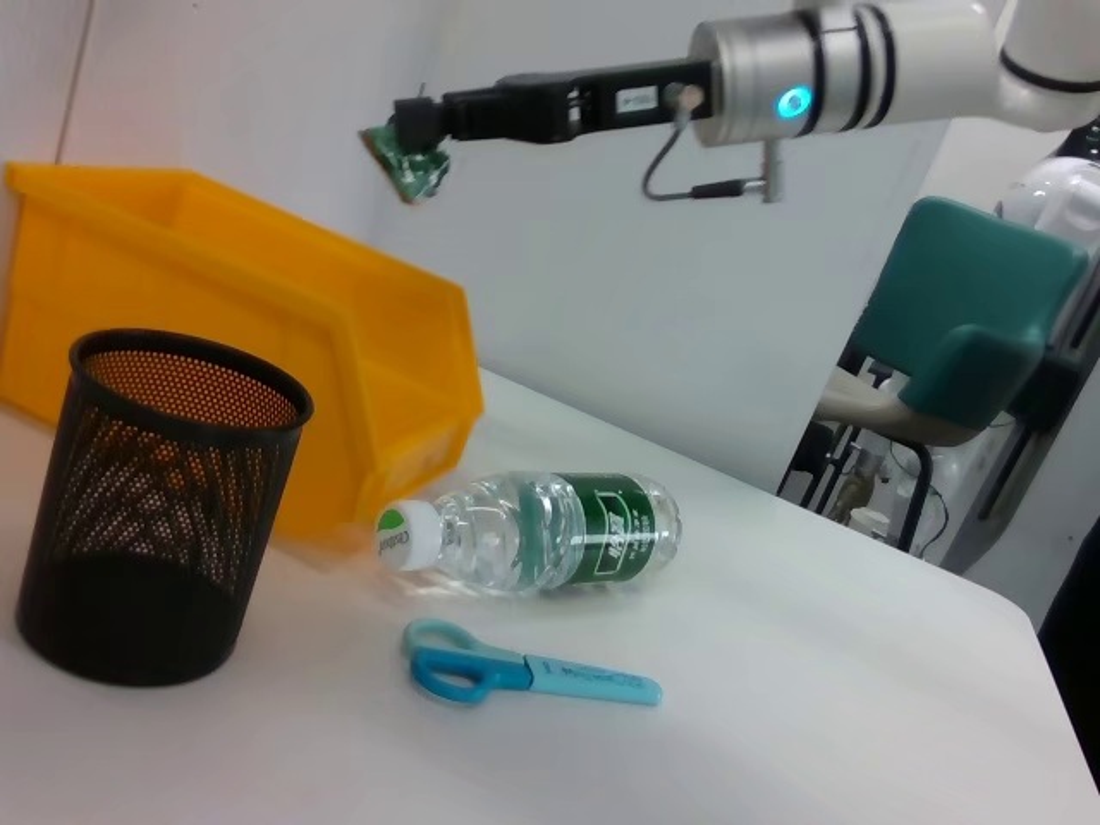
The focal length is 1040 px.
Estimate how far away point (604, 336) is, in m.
0.885
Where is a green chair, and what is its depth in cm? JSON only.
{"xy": [963, 353], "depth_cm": 133.1}
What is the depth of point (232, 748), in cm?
35.5
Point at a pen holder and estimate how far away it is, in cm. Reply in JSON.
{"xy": [146, 499], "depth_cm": 34.7}
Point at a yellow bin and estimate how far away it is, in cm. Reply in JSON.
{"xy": [260, 329], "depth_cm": 46.7}
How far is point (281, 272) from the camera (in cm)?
60.3
